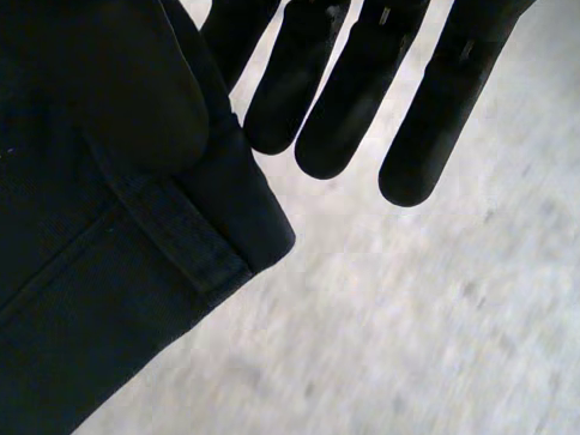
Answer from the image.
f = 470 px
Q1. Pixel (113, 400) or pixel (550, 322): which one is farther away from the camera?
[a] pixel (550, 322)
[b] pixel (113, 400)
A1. [a] pixel (550, 322)

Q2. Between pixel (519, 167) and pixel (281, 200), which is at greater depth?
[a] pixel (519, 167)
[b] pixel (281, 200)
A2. [a] pixel (519, 167)

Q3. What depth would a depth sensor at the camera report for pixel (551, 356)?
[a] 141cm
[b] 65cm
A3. [b] 65cm

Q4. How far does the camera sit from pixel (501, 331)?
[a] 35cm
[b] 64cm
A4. [b] 64cm

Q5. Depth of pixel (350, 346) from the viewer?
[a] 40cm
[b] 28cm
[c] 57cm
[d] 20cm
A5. [c] 57cm

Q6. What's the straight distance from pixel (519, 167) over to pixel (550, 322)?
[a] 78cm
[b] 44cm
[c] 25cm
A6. [c] 25cm

